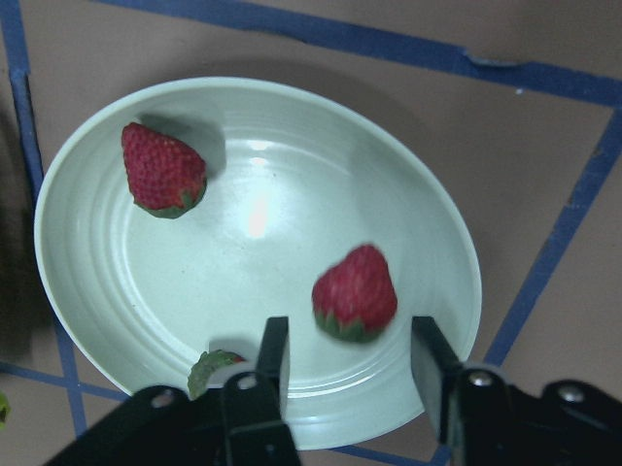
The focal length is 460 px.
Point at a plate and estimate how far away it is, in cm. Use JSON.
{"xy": [309, 182], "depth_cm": 18.5}
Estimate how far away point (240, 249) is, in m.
0.210
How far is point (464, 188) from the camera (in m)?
0.188
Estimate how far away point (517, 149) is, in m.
0.176
